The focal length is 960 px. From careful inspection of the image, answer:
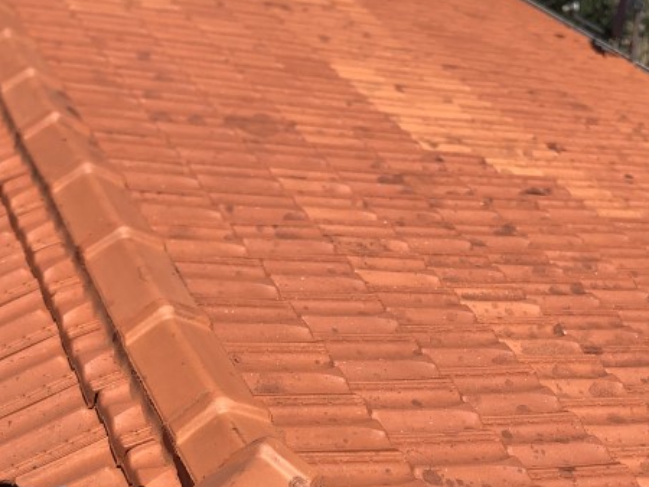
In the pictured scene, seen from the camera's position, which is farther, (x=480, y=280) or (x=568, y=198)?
(x=568, y=198)

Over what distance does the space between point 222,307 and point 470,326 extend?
1.14 meters

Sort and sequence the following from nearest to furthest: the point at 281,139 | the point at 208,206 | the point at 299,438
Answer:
the point at 299,438, the point at 208,206, the point at 281,139

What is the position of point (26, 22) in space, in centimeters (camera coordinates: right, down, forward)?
(-175, -128, 595)

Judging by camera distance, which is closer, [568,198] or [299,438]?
[299,438]

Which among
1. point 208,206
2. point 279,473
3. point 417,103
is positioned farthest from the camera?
point 417,103

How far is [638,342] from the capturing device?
4420mm

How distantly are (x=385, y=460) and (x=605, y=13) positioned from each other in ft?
53.6

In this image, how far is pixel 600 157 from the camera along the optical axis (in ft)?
22.1

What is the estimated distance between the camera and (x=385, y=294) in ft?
13.5

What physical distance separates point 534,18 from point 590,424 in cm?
707

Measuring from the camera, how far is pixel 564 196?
19.3 feet

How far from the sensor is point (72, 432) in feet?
9.57

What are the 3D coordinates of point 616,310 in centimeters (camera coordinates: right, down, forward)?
(144, 33, 467)

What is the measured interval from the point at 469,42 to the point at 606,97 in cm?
126

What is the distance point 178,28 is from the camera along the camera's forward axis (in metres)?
6.69

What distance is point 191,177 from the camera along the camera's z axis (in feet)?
15.2

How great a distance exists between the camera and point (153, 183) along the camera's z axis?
4409 mm

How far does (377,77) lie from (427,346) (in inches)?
138

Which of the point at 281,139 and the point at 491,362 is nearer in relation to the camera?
the point at 491,362

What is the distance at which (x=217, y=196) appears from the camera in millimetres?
4521

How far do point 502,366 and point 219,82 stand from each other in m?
2.92

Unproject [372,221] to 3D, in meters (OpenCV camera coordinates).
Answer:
(0.24, -0.10, 4.82)
